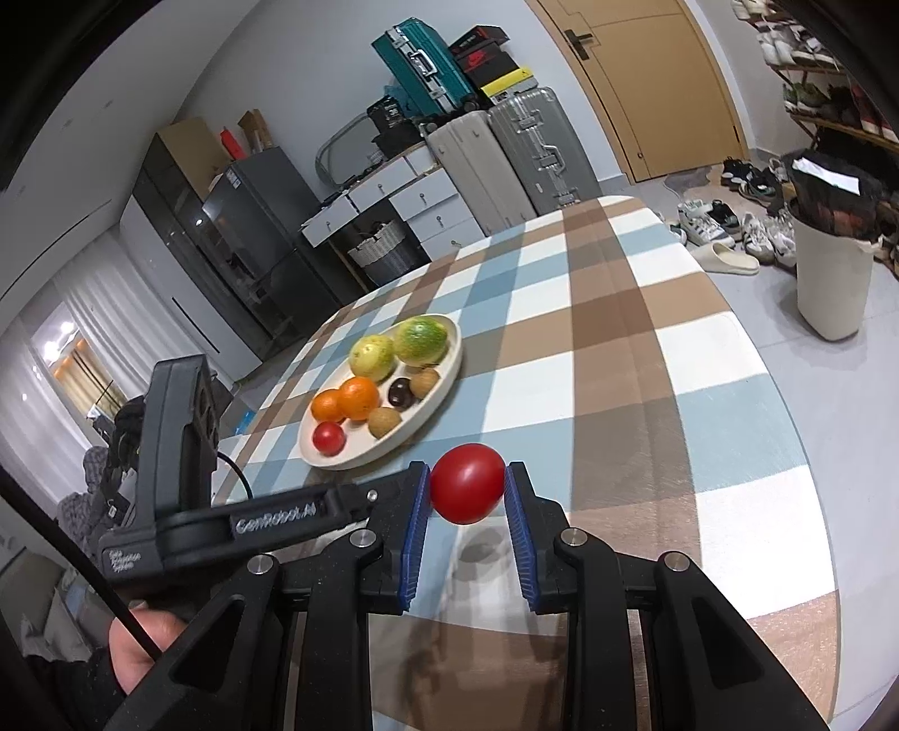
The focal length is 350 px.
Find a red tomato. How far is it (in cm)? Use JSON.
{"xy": [466, 478], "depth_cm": 12.0}
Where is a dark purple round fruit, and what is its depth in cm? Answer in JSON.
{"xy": [400, 397], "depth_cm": 29.2}
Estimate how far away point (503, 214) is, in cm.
158.8
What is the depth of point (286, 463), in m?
0.363
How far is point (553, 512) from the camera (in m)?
0.092
